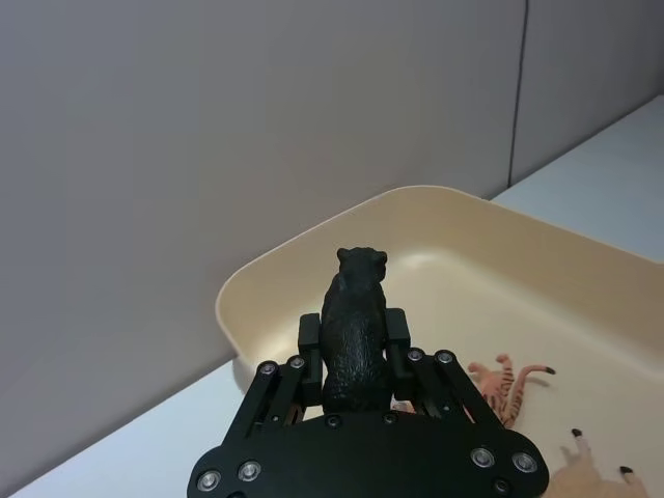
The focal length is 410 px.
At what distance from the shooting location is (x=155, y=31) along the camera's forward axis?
8.93 inches

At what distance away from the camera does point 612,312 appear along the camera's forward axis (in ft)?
1.000

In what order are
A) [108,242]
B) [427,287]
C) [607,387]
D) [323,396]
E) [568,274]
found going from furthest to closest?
[427,287], [568,274], [607,387], [108,242], [323,396]

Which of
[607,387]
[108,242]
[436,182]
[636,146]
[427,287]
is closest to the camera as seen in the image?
[108,242]

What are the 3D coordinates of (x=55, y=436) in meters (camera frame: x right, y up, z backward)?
(-0.192, -0.134, -0.280)

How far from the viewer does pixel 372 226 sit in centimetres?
38.4

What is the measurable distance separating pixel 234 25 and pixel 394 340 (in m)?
0.215

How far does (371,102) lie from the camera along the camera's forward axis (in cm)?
34.4

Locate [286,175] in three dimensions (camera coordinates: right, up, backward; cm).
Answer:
(-3.7, 5.2, -32.0)

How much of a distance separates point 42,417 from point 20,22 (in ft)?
0.780

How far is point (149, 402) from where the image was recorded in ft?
1.039

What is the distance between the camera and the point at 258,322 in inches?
12.84

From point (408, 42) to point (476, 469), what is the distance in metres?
0.333

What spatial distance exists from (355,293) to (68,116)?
18.2 centimetres

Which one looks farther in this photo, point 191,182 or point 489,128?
point 489,128

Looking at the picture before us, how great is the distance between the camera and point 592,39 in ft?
1.757

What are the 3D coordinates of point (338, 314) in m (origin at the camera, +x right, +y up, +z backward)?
(0.002, -0.028, -0.161)

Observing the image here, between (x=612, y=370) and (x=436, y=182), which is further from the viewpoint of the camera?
(x=436, y=182)

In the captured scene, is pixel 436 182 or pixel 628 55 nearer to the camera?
pixel 436 182

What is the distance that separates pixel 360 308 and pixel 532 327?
237mm

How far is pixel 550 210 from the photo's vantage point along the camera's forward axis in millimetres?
491

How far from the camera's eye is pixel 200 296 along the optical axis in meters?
0.312

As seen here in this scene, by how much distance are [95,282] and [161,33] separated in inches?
6.16
